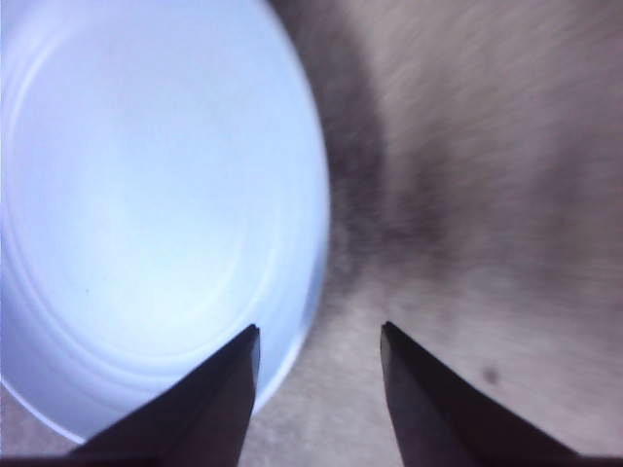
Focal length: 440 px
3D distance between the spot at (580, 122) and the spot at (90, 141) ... 183 mm
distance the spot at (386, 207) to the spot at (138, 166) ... 105 mm
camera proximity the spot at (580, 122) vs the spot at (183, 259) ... the spot at (580, 122)
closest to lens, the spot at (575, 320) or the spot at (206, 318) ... the spot at (575, 320)
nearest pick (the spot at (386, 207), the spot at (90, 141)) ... the spot at (386, 207)
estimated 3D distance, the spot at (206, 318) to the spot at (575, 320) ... 130 mm
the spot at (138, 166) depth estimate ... 182 mm
